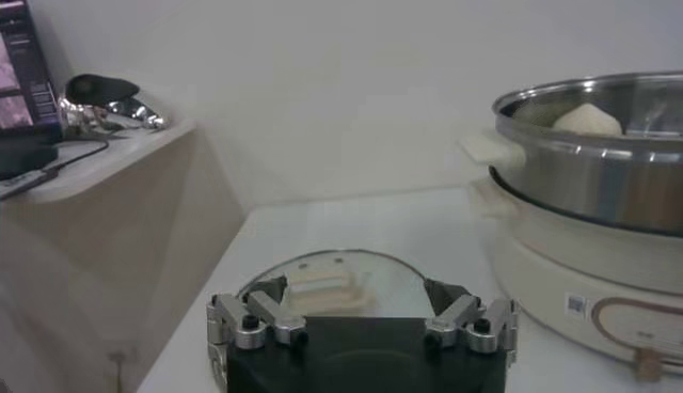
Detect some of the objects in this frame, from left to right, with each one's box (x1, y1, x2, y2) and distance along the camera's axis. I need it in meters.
- black and silver object: [0, 0, 62, 143]; 0.684 m
- black and silver object: [59, 74, 169, 138]; 0.625 m
- glass pot lid: [238, 250, 434, 318]; 0.487 m
- white electric cooker: [470, 178, 683, 379]; 0.303 m
- stainless steel steamer pot: [490, 73, 683, 237]; 0.259 m

